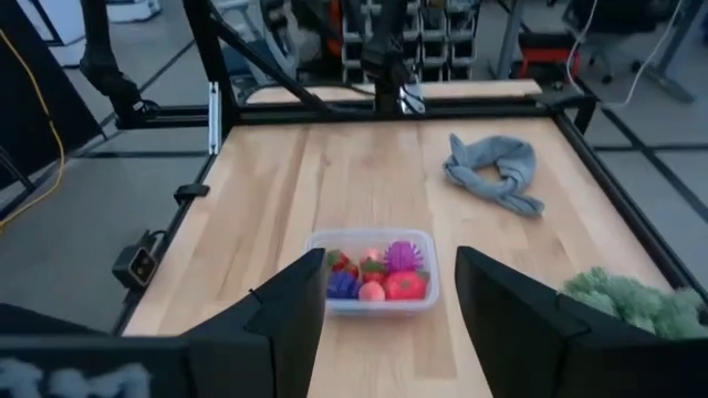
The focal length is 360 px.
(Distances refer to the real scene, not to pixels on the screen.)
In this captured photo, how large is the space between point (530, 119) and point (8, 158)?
260.6 centimetres

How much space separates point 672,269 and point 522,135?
36.2cm

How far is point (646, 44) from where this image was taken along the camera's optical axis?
2.90m

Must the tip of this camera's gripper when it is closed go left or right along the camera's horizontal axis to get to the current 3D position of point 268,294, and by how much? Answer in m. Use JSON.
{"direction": "left", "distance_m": 0.029}

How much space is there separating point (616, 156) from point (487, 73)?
116.9 cm

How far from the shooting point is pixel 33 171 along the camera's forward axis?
2.11 meters

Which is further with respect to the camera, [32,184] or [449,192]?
[32,184]

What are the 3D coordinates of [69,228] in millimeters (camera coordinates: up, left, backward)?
(-134, 1431, -1765)

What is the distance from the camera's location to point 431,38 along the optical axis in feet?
7.50

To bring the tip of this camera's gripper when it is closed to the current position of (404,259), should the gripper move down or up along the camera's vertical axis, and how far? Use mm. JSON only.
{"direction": "down", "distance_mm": 57}

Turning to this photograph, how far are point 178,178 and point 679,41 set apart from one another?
3.60 meters

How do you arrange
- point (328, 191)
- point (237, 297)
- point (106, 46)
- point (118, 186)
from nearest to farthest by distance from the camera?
point (237, 297)
point (328, 191)
point (106, 46)
point (118, 186)

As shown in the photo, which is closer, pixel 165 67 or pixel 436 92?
pixel 436 92

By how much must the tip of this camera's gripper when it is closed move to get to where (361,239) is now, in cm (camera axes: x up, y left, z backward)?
(-3.6, 0.4, -40.5)

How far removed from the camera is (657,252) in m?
0.49

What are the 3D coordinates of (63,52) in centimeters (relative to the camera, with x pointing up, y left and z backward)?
(139.7, 274.7, -332.5)

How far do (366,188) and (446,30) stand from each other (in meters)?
2.00

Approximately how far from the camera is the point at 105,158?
86.95 inches

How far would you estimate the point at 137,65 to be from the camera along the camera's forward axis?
10.784ft

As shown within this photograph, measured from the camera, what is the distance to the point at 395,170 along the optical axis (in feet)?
2.23

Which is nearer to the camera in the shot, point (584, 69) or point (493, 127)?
point (493, 127)

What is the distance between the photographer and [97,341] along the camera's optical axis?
35mm

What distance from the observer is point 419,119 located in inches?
31.79

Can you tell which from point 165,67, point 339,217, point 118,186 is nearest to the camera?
point 339,217

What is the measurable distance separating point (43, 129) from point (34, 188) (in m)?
0.36

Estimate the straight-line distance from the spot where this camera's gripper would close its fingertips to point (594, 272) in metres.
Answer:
0.35

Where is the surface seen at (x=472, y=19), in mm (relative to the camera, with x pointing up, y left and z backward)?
(1140, -729, -2227)
